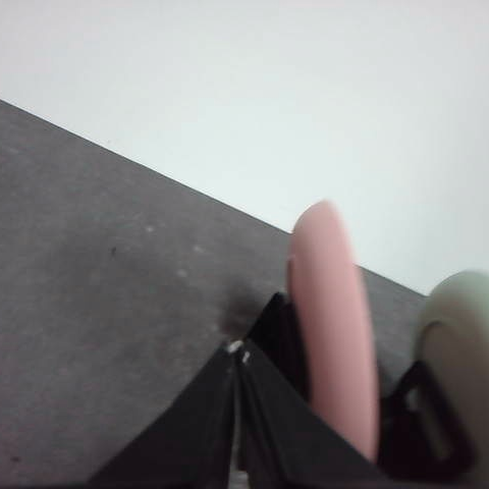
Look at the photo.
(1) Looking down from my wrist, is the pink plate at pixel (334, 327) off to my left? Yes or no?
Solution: No
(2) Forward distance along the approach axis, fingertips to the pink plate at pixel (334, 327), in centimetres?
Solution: 13.6
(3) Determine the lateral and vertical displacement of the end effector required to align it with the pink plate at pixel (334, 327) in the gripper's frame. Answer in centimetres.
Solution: right by 5.6 and down by 7.2
